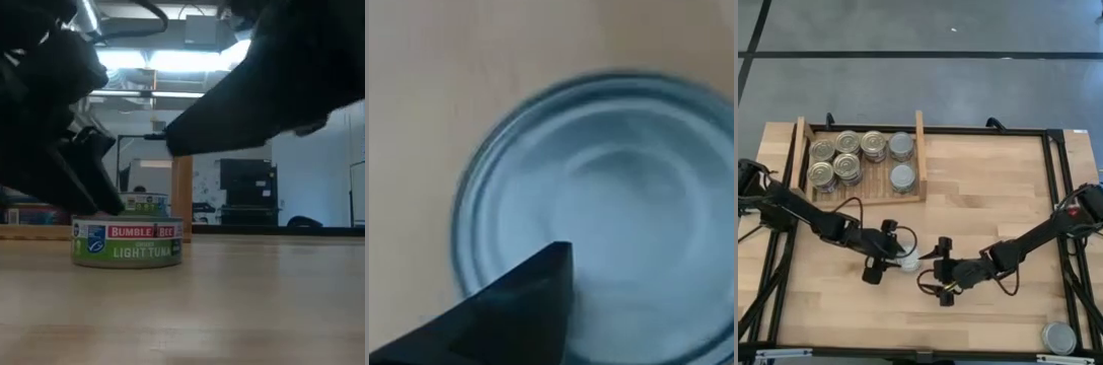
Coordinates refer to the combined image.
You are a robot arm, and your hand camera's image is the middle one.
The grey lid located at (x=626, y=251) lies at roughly 11.6 cm from the camera.
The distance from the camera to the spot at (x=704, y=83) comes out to 16.8 cm.
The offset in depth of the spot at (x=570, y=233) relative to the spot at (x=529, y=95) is -5.8 cm.
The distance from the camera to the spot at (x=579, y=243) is 11.9 cm.
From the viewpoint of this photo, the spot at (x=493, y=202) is 12.6 cm away.
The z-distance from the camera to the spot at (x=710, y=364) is 10.1 cm.
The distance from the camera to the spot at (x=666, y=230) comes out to 11.7 cm.
